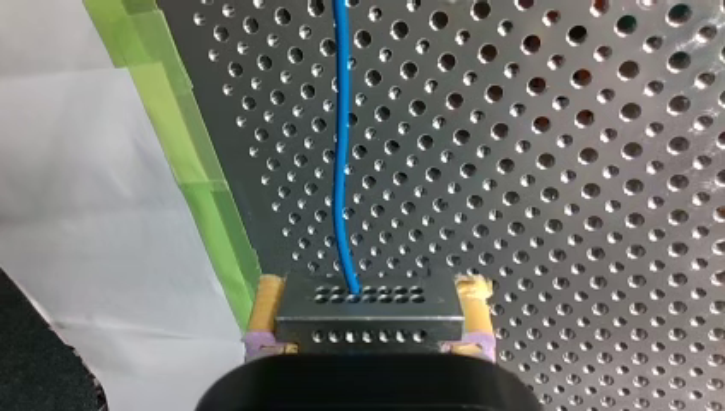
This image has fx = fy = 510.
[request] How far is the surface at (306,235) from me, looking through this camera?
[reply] 34.7cm
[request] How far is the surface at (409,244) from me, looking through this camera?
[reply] 32.6cm
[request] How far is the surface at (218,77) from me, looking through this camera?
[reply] 30.3cm
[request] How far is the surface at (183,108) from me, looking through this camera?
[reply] 32.3cm
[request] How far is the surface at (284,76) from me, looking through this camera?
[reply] 29.1cm
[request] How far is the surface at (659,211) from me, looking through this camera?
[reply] 26.8cm
